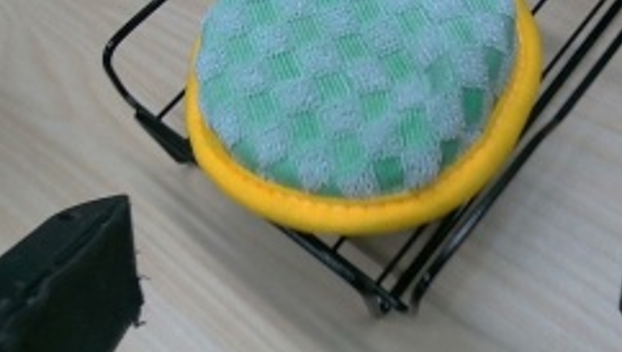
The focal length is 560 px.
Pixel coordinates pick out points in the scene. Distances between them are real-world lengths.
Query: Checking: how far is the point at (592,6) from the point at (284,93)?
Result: 15.5 centimeters
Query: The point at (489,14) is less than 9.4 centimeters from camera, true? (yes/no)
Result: no
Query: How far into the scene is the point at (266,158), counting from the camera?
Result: 16.3 centimeters
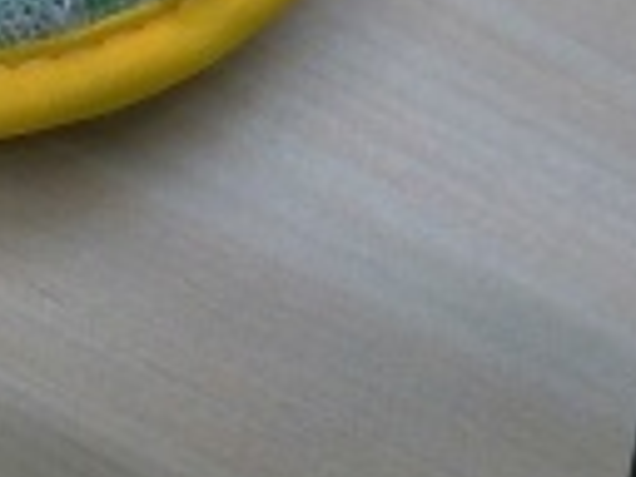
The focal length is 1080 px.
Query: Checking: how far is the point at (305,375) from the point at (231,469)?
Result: 1.6 centimeters
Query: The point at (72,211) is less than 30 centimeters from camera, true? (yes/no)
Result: yes
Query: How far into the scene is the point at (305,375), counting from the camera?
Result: 14.2 centimeters
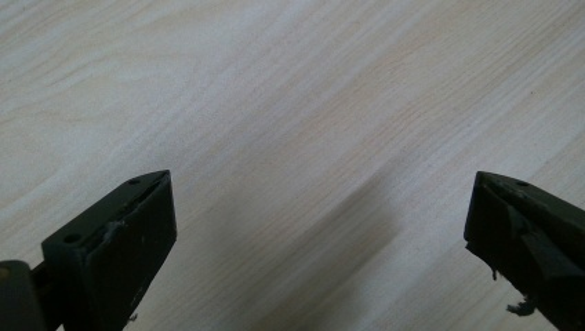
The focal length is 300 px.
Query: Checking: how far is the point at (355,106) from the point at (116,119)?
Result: 10.0 centimeters
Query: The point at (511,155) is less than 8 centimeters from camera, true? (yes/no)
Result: no
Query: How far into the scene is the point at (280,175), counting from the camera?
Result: 12.4 centimeters
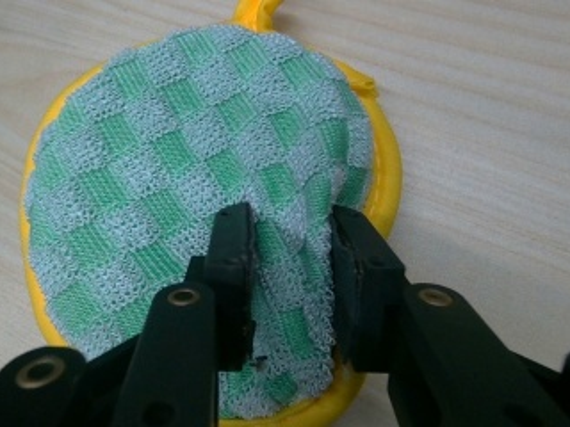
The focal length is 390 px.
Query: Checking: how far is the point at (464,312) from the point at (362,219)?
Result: 2.9 centimeters
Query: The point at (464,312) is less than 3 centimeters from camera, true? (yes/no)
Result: no
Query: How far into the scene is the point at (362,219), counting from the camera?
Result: 8.8 centimeters
